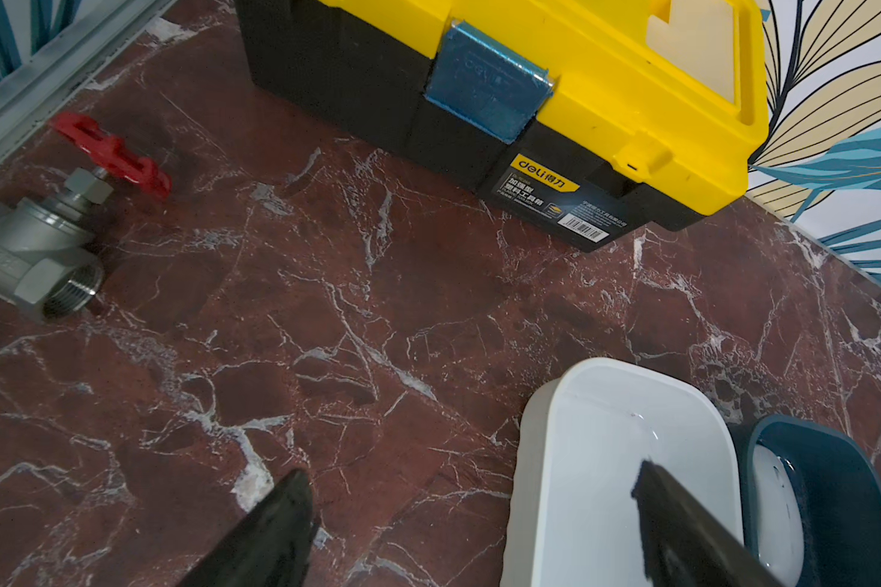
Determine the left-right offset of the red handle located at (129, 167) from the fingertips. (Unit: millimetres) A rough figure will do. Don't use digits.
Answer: One hundred ninety-seven millimetres to the left
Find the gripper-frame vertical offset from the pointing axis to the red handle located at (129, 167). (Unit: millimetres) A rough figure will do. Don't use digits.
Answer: Twenty-six millimetres up
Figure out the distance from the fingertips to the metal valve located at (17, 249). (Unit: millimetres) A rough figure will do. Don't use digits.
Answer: Two hundred seventy-one millimetres
